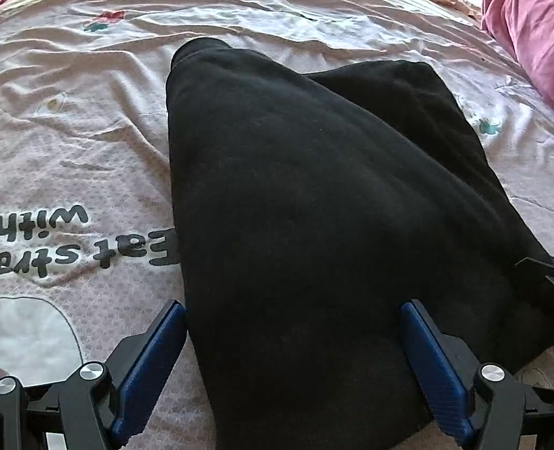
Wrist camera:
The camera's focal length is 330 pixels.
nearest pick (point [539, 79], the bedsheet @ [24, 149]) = the bedsheet @ [24, 149]
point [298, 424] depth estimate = 0.09 metres
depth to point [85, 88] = 0.25 metres
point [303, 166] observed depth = 0.13 metres
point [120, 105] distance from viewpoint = 0.24 metres
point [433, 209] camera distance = 0.13 metres
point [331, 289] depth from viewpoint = 0.11 metres
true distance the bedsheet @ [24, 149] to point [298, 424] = 0.26 metres
